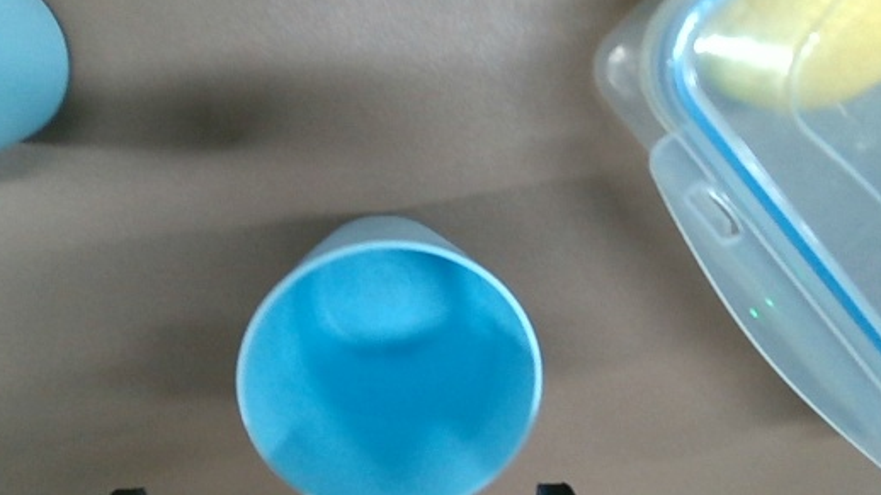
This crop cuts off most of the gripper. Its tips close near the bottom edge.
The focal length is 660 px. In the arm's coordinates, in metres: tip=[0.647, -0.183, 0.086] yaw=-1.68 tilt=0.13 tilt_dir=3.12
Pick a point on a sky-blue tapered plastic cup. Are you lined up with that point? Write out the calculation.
Sky-blue tapered plastic cup: pixel (390, 369)
Spot straight below the gripper: (354, 359)
Gap right in the image ≈ 0.013 m
Gap up in the image ≈ -0.006 m
Image right, in the arm's axes = (cos(yaw), sin(yaw)) = (cos(-1.68), sin(-1.68)) = (-0.109, -0.994)
Image up, in the arm's axes = (-sin(yaw), cos(yaw)) = (0.994, -0.109)
Move = gap right × image right + gap up × image up = 0.013 × (-0.109, -0.994) + (-0.006) × (0.994, -0.109) = (-0.007, -0.012) m
Target = tip + move = (0.647, -0.183) + (-0.007, -0.012) = (0.640, -0.195) m
Distance to move = √((-0.007)² + (-0.012)²) = 0.014 m
Lined up (within 0.02 m)? 0.014 < 0.02, so yes
